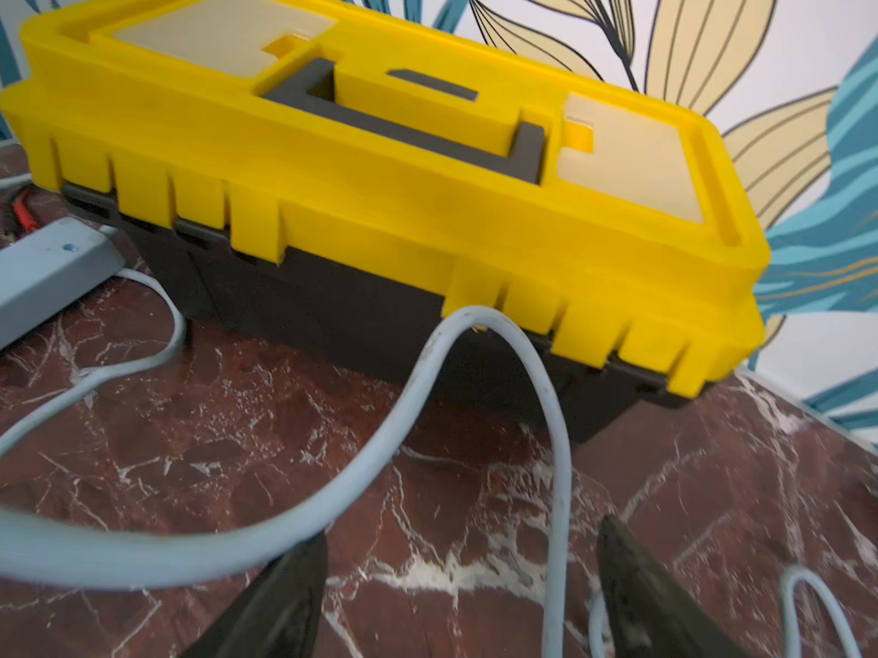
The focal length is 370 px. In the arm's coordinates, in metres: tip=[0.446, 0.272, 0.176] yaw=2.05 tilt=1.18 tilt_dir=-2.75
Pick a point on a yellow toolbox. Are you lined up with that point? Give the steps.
Yellow toolbox: at (277, 131)
Spot straight below the gripper: (406, 605)
Gap right in the image ≈ -0.081 m
Gap up in the image ≈ 0.128 m
Image right, in the arm's axes = (cos(yaw), sin(yaw)) = (cos(2.05), sin(2.05)) = (-0.461, 0.887)
Image up, in the arm's axes = (-sin(yaw), cos(yaw)) = (-0.887, -0.461)
Move = gap right × image right + gap up × image up = -0.081 × (-0.461, 0.887) + 0.128 × (-0.887, -0.461) = (-0.076, -0.131) m
Goal = tip + move = (0.446, 0.272) + (-0.076, -0.131) = (0.370, 0.141) m
Length of the move = √((-0.076)² + (-0.131)²) = 0.151 m
Lined up (within 0.02 m)? 0.151 ≥ 0.02, so no
